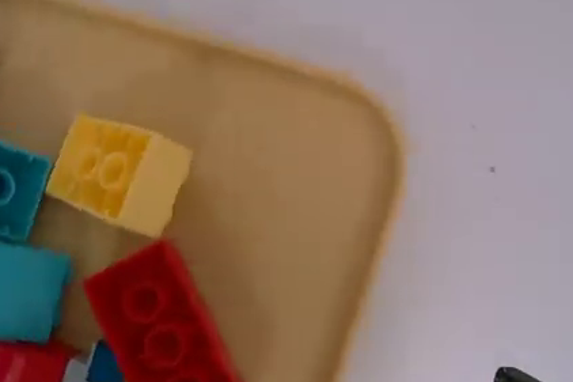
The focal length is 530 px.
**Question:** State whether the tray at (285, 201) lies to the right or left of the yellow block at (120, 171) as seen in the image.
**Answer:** Right.

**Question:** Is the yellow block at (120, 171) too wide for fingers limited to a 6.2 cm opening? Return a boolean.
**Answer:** False

